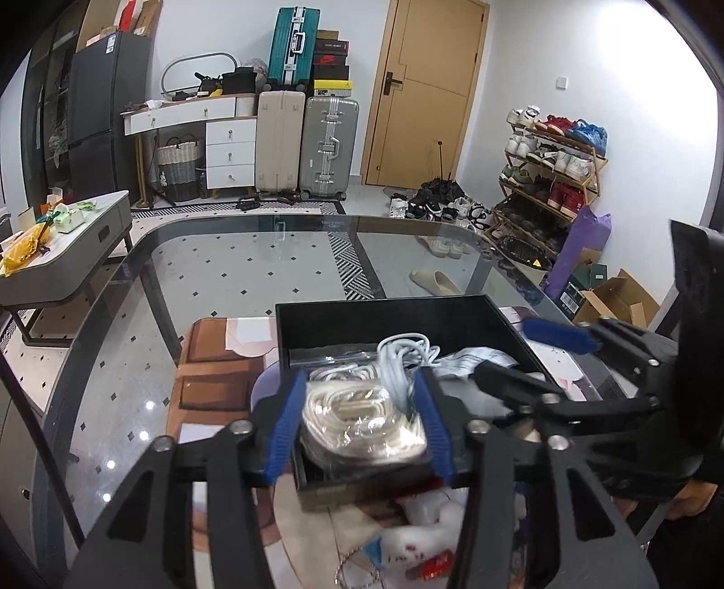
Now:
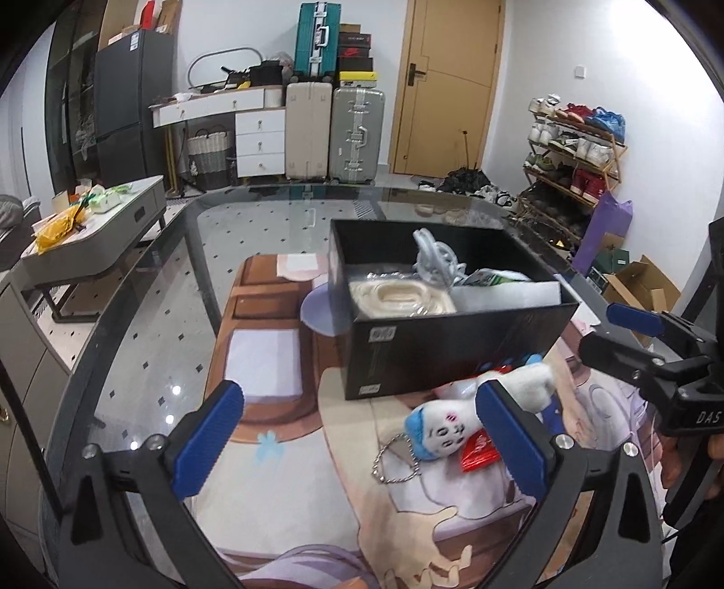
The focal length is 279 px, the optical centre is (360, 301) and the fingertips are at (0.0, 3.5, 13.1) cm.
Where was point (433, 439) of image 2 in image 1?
[392, 563]
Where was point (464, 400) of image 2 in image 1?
[425, 527]
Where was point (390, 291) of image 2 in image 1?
[346, 400]
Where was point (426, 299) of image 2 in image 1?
[389, 410]
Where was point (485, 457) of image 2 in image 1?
[446, 568]
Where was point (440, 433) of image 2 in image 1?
[400, 559]
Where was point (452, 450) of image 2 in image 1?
[412, 567]
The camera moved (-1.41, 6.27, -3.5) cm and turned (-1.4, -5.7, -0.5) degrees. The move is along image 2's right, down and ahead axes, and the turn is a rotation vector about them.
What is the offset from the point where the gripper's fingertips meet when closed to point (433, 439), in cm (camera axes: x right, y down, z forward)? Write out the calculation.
Same point in image 1: (392, 563)
Lens distortion: too large to triangulate
Estimated depth ~ 13.5 cm
Right of the camera ~ 4.0 cm
Down from the camera ~ 7.5 cm
Offset = (right, down, depth) - fingertips = (4.0, 7.5, 13.5) - (0.0, 3.5, 13.1) = (4.0, 4.0, 0.4) cm
Is that point where the fingertips would close? no
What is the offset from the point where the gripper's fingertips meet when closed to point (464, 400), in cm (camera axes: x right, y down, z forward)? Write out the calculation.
Same point in image 1: (425, 527)
Lens distortion: too large to triangulate
Estimated depth ~ 14.2 cm
Right of the camera ~ 5.8 cm
Down from the camera ~ 5.6 cm
Offset = (right, down, depth) - fingertips = (5.8, 5.6, 14.2) - (0.0, 3.5, 13.1) = (5.8, 2.1, 1.1) cm
Is that point where the fingertips would close? no
